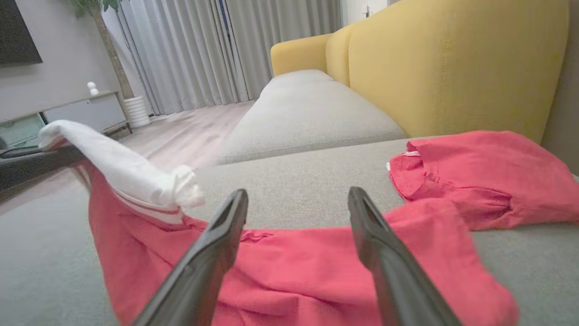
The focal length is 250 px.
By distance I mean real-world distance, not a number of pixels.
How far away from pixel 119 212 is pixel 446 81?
0.648 metres

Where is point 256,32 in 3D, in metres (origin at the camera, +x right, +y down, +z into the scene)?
(-0.445, -1.769, 3.449)

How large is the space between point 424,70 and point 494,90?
0.513 ft

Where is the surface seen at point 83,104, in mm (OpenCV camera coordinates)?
(-1900, -544, 2294)

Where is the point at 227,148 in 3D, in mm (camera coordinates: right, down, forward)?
(-177, -40, 713)

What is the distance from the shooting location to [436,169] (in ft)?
1.003

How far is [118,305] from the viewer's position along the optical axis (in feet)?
0.619

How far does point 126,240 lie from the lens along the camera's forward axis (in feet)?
0.722

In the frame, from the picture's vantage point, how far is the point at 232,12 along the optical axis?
3365 mm

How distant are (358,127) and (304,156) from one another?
0.267 meters

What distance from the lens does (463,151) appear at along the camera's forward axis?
0.963 ft

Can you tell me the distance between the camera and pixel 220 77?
3.695 m

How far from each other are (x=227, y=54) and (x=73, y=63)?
69.34 inches

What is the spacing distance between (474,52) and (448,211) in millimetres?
483

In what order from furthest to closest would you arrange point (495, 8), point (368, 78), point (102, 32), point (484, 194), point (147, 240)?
point (102, 32)
point (368, 78)
point (495, 8)
point (484, 194)
point (147, 240)

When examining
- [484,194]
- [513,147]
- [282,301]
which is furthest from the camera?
[513,147]

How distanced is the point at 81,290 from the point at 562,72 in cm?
93.4

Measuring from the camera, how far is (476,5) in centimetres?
49.2

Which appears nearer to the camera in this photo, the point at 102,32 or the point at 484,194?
the point at 484,194

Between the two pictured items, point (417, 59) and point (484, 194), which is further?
point (417, 59)

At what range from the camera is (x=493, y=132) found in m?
0.309

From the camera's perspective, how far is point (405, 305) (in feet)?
0.189
